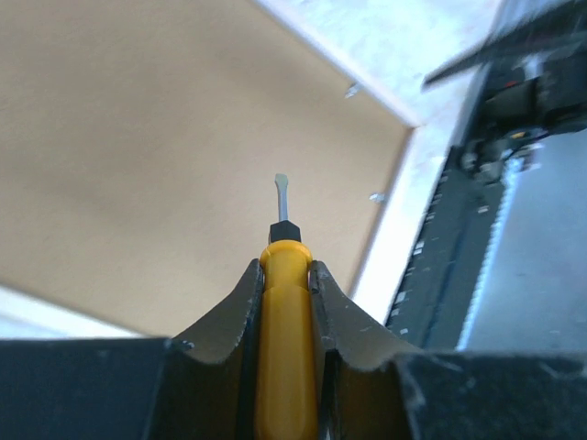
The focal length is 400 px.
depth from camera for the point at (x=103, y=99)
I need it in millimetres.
301
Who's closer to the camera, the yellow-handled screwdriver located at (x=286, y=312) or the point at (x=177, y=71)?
yellow-handled screwdriver located at (x=286, y=312)
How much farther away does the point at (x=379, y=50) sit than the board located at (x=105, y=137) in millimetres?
147
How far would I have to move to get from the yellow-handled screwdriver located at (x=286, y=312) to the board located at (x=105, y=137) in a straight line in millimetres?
255
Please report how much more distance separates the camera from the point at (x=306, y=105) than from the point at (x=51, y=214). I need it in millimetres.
105
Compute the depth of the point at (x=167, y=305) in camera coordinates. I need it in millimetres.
322
